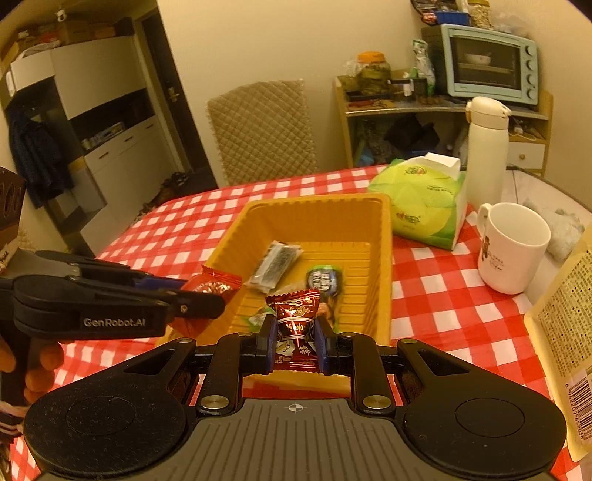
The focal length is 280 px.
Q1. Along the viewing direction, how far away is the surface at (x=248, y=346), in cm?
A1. 9.5 cm

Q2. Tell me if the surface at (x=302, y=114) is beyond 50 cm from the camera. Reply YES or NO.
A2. YES

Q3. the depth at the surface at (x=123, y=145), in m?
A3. 2.115 m

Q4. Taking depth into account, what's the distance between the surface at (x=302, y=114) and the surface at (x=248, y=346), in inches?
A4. 44.0 in

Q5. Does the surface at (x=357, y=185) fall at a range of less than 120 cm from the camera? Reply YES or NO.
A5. YES

